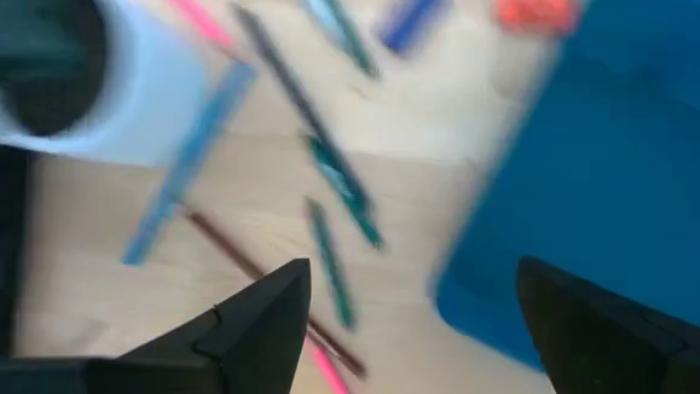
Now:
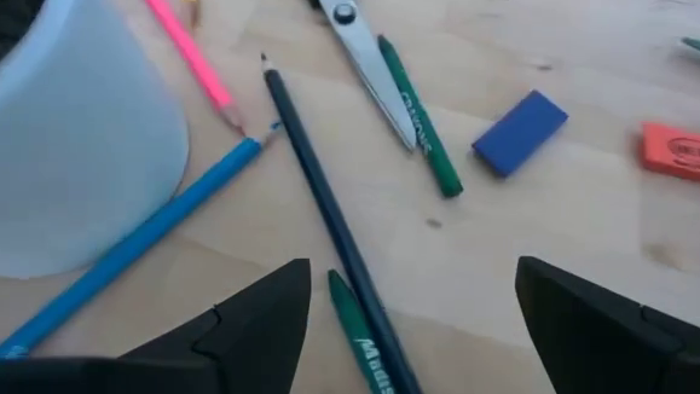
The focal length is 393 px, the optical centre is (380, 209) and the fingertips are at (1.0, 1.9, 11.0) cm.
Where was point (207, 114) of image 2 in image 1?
[212, 49]
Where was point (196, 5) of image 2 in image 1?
out of view
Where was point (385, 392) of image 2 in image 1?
[345, 192]
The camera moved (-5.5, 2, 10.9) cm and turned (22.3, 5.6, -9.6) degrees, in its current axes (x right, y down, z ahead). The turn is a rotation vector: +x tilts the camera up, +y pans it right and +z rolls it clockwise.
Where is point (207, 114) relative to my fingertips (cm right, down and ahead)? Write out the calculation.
In image 1: (212, 49)
Lens distortion: small
With the camera's turn undone = (212, 49) rotated by (-22.3, -5.6, 9.6) degrees = (198, 179)
Shift in y = 179 - 114 = 65 px
Pixels from centre = 179 - 209 = -30 px
Depth = (focal length · move down - pixels from centre · move ahead) / shift = (393 · 2 - (-30) · 10.9) / 65 = (786 - (-327)) / 65 = 1113 / 65 = 17.1 cm
Right of the camera = (x - centre x) · depth / focal length = (207 - 380) · 17.1 / 393 = -7.5 cm
Down from the camera = (y - centre y) · depth / focal length = (114 - 209) · 17.1 / 393 = -4.1 cm
Offset = (right, down, depth) - fingertips = (-7.5, -4.1, 17.1) - (1.0, 1.9, 11.0) = (-8.5, -6.0, 6.1) cm
Between the fingers? no
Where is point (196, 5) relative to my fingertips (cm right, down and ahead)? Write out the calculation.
In image 1: out of view, so can't triangulate
Depth by eye ≈ 19.8 cm
Right of the camera ≈ -9.4 cm
Down from the camera ≈ -10.4 cm
Offset = (right, down, depth) - fingertips = (-9.4, -10.4, 19.8) - (1.0, 1.9, 11.0) = (-10.4, -12.3, 8.8) cm
Between the fingers? no
